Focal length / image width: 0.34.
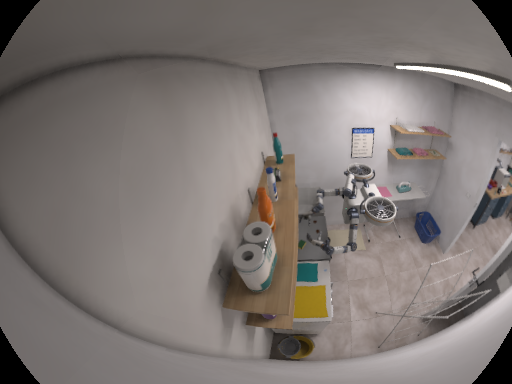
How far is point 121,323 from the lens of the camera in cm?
20.1

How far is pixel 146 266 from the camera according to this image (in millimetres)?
311

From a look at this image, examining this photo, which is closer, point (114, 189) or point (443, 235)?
point (114, 189)

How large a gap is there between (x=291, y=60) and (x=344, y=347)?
2.99 meters

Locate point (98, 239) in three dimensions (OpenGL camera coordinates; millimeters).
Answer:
(-277, -83, -209)

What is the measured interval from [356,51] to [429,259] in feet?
10.04

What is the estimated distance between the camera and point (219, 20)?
235 mm

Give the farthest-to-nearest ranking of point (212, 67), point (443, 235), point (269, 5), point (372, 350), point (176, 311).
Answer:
point (443, 235) > point (372, 350) > point (212, 67) > point (176, 311) > point (269, 5)

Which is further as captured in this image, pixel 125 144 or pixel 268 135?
pixel 268 135

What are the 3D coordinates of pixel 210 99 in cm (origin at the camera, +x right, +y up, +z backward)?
(-18.8, 38.3, -63.6)

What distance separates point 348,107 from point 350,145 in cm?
50.6

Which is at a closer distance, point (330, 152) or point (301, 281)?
point (301, 281)

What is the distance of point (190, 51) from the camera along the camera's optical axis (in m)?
0.40

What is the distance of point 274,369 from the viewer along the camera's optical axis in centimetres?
40.1

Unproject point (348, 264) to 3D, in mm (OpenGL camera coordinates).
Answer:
(1364, -1069, -2167)

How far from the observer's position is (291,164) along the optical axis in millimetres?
1414

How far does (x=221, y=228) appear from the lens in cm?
69.2

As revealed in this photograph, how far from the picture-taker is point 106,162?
23.7cm

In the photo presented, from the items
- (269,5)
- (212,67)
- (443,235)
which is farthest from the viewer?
(443,235)

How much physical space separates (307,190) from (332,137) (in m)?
0.87

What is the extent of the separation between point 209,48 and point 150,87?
26.4 cm

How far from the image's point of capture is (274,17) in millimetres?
262

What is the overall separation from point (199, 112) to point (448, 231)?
3.58 meters
